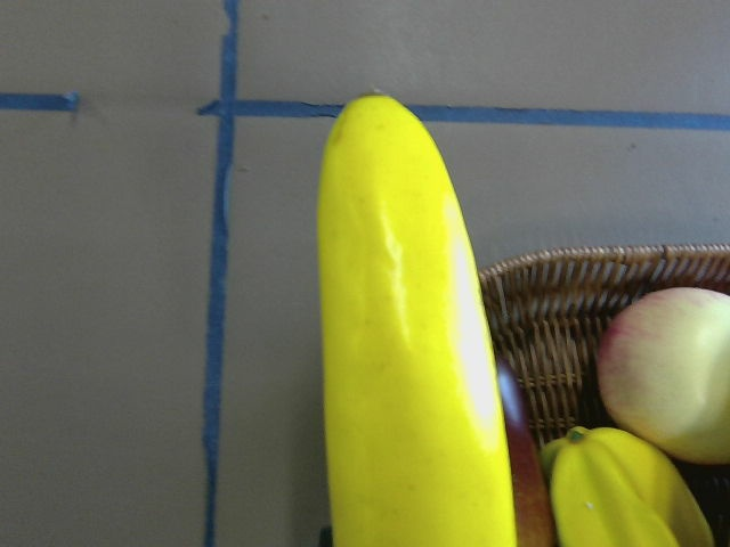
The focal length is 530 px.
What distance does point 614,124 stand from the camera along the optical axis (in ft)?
1.045

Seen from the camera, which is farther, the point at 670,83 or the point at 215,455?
the point at 670,83

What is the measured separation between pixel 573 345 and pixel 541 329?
19mm

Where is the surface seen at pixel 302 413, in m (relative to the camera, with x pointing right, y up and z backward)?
(-0.036, -0.080, -0.298)

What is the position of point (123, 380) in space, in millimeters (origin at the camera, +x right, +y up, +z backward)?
(-137, -61, -298)

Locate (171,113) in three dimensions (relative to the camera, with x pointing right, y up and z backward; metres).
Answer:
(-0.116, 0.095, -0.315)

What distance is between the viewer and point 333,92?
1.042 ft

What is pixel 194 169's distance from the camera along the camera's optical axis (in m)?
0.311

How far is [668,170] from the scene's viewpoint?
1.038 ft

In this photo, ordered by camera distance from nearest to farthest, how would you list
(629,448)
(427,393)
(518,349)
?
(427,393)
(629,448)
(518,349)

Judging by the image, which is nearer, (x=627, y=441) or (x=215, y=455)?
(x=627, y=441)

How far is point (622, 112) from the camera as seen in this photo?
319 mm

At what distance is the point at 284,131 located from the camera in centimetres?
31.5

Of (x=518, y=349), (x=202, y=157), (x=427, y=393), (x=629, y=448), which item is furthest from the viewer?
(x=202, y=157)

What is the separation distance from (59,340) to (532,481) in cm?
26.2

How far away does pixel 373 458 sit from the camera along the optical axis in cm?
13.2

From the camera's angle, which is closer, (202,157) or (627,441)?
(627,441)

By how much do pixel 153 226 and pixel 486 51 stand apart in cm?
22.5

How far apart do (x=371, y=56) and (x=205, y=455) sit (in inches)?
9.94

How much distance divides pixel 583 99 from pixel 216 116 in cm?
22.2

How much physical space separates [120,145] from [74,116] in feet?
0.108

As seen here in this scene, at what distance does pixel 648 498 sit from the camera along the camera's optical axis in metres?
0.224

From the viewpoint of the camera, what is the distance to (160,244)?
1.006ft
